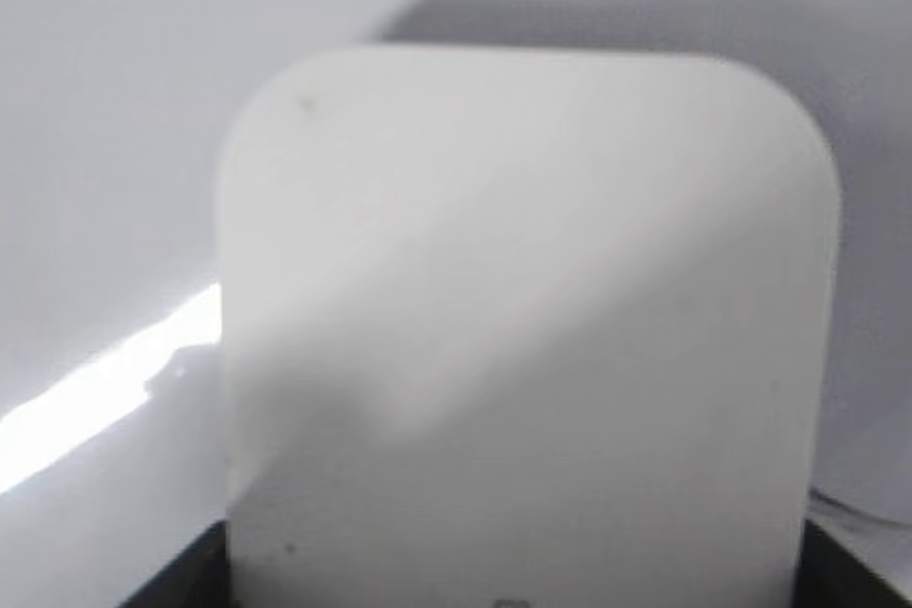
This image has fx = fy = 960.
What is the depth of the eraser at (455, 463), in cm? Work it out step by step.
Real span ≈ 6.2 cm
Opposite edges: (230, 463), (810, 463)
Span in pixels = 810 − 230 = 580 px
Depth = focal length × real span / span in pixels = 960 × 6.2 / 580 = 10.3 cm
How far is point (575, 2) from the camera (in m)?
0.130
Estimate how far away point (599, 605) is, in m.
0.105
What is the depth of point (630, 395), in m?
0.101
